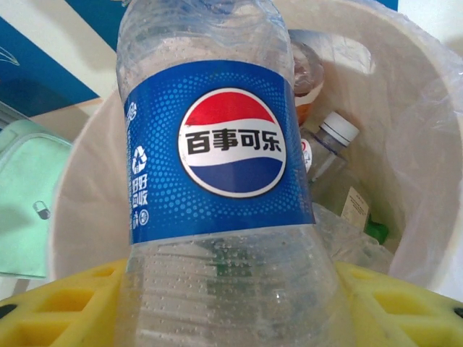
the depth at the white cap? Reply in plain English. The depth is 256 millimetres.
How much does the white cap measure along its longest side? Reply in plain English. I'd say 31 millimetres.
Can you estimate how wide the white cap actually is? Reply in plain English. My estimate is 18 millimetres.
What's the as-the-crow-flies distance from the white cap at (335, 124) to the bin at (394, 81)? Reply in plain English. Just about 86 millimetres.
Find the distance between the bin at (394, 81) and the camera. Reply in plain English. It's roughly 171 millimetres from the lens.
